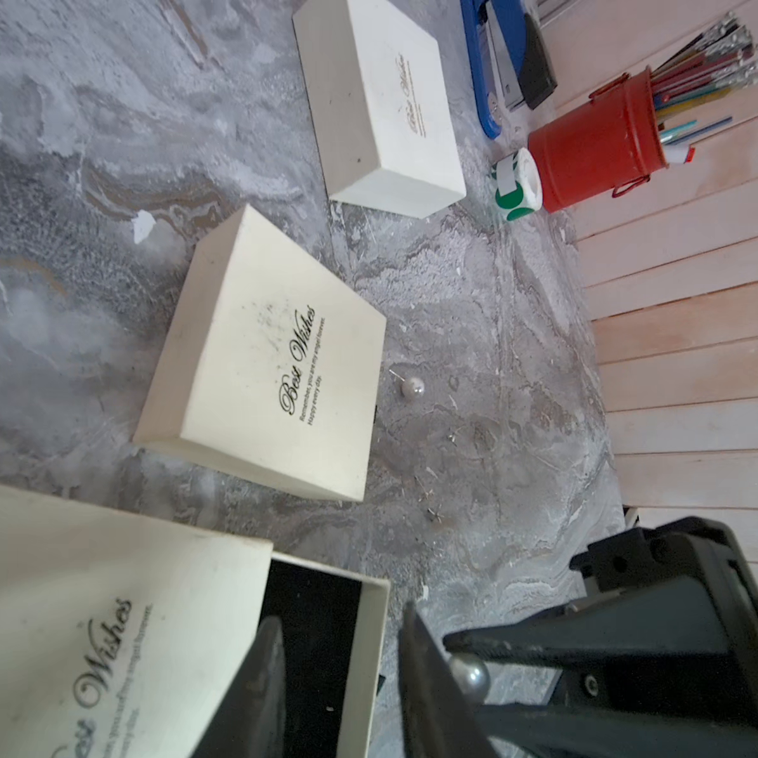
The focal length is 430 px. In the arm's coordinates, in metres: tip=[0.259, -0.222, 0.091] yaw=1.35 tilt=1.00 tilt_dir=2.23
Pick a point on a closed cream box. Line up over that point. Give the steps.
Closed cream box: pixel (265, 356)
Spot straight below the gripper: (240, 601)
Offset right in the picture ≈ 0.004 m
Offset up in the picture ≈ 0.071 m
Picture right, in the arm's axes = (cos(yaw), sin(yaw)) = (cos(1.35), sin(1.35)) = (0.219, 0.976)
Picture up, in the arm's axes = (-sin(yaw), cos(yaw)) = (-0.976, 0.219)
Move = offset right * picture right + offset up * picture up = 0.004 * (0.219, 0.976) + 0.071 * (-0.976, 0.219) = (-0.068, 0.019) m
Target = tip + move = (0.259, -0.222) + (-0.068, 0.019) = (0.191, -0.203) m
Distance to move = sqrt((-0.068)^2 + 0.019^2) = 0.071 m
Lined up before the move (within 0.02 m)? 0.071 >= 0.02, so no
